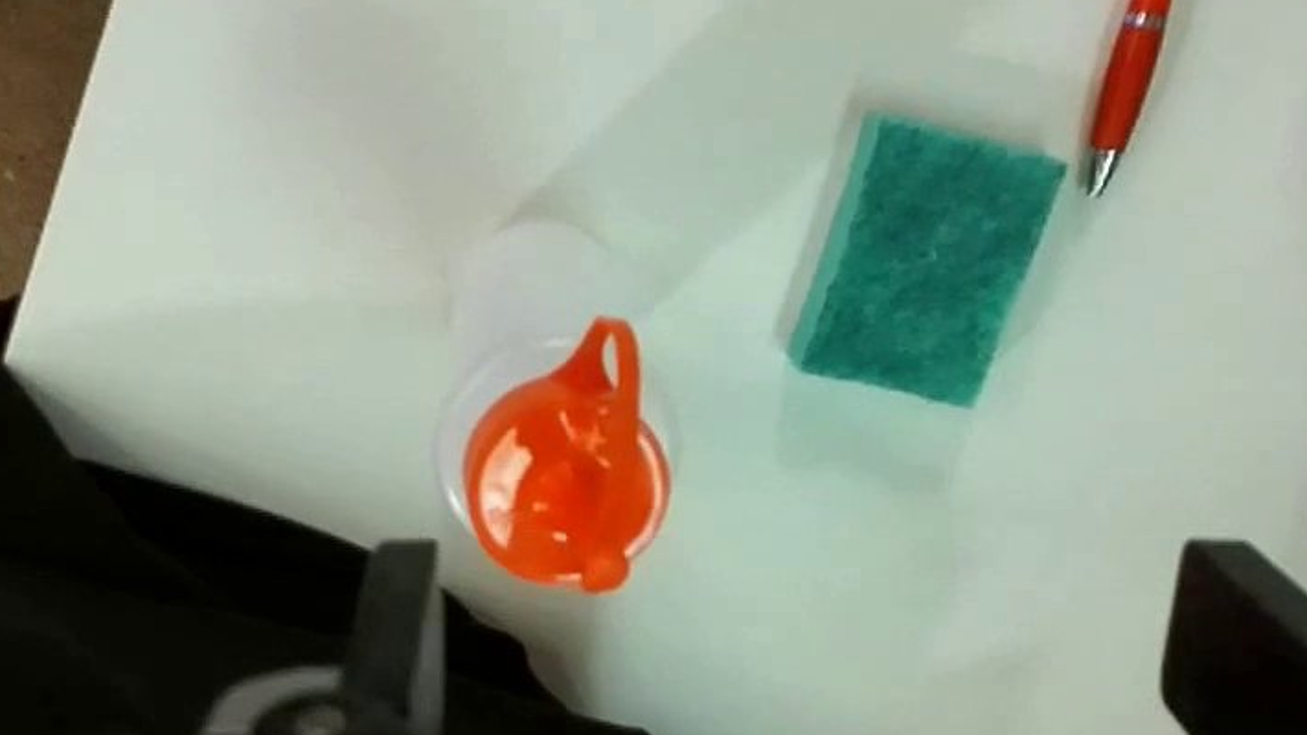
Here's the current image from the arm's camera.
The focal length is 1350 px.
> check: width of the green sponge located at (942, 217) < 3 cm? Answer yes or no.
No
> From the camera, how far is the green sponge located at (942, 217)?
41 cm
